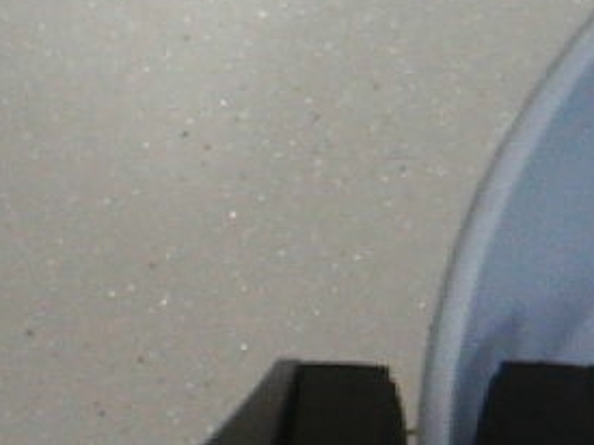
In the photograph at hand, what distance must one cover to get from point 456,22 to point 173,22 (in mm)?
44

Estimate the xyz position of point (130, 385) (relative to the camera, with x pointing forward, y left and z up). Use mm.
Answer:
(165, 25, -24)

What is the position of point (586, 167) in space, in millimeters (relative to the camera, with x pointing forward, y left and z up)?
(128, -36, 7)

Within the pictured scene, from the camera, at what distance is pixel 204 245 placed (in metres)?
0.17

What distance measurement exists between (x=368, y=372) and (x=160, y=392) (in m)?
0.06

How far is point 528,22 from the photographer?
0.529ft

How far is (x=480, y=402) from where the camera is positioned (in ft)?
0.38

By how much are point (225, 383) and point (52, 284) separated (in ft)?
0.10

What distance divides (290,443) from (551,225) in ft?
0.16

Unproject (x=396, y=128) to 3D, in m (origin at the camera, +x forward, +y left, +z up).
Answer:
(0.163, -0.015, 0.015)

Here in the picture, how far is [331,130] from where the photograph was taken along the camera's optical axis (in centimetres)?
16.4

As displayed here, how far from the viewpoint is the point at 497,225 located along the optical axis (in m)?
0.12

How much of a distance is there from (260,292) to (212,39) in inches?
1.56

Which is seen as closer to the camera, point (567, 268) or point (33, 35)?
point (567, 268)

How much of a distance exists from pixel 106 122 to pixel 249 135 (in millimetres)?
22

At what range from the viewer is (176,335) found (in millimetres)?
165

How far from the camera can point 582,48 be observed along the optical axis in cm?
11.6

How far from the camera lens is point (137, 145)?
16.7cm

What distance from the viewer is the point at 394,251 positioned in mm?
162
